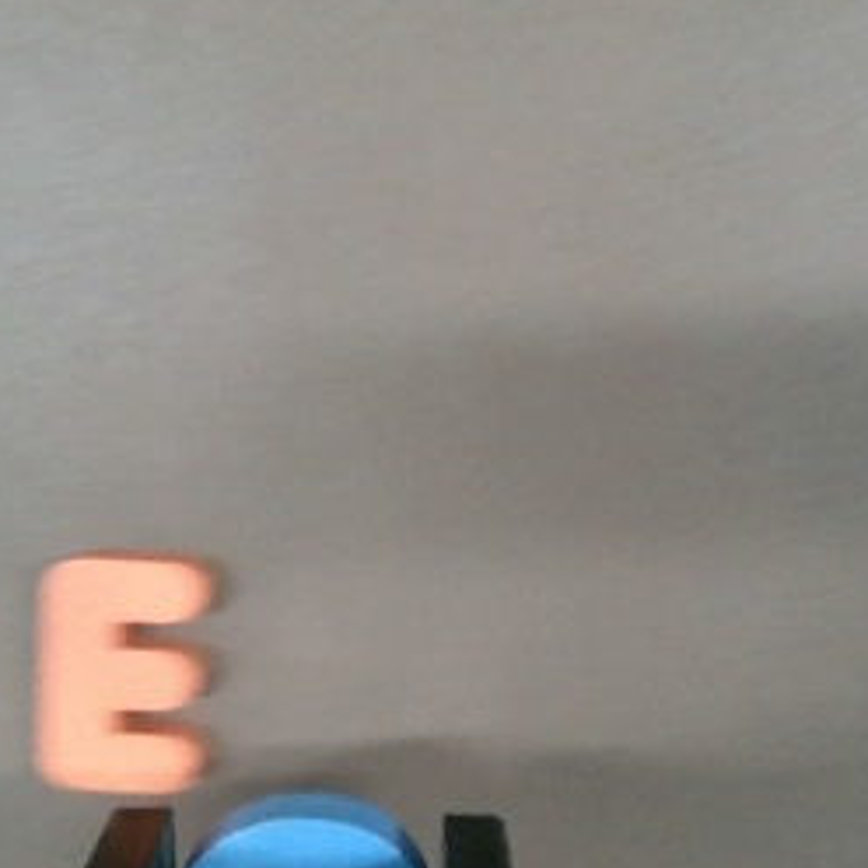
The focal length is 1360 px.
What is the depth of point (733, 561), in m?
0.186
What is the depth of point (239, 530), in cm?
18.6
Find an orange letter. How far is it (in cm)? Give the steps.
Position in the image: (103, 680)
Edges: (40, 671), (205, 677)
Apparent size = √((205 - 40)² + (677 - 671)²) = 165 px
Physical size ≈ 2.2 cm
Depth = focal length · physical size / apparent size = 1360 · 2.2 / 165 = 18.1 cm
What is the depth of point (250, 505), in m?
0.186
